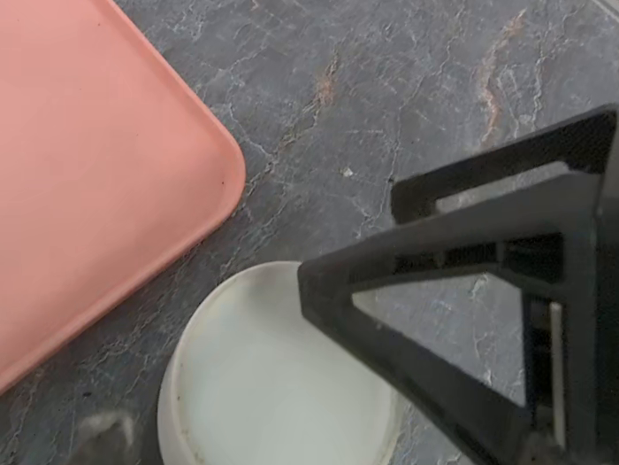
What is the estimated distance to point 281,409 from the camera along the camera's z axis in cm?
17.2

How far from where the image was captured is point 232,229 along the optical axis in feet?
1.012

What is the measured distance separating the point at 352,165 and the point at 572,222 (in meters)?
0.230

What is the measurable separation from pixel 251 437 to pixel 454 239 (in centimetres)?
7.6

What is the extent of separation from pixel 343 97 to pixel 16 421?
22.5 centimetres

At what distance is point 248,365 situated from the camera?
17.4 centimetres

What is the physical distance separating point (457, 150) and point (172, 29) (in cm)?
18.9

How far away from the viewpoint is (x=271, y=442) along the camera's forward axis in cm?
16.9

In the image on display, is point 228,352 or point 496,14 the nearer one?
point 228,352

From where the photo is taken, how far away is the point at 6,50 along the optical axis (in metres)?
0.318

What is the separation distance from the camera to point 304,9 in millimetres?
381

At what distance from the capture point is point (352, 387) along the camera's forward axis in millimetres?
177

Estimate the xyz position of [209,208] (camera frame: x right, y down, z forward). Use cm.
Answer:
(-5.0, -1.4, 30.6)

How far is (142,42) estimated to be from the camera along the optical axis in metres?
0.325

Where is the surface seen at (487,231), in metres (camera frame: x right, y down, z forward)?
(0.038, -0.001, 0.127)

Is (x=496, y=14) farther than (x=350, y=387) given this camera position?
Yes

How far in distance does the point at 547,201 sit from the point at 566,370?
1.18 inches

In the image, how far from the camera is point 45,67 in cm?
31.9

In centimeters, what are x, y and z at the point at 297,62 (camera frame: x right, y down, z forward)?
(-0.7, -10.1, 36.2)

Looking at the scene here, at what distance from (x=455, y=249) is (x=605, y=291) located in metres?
0.033
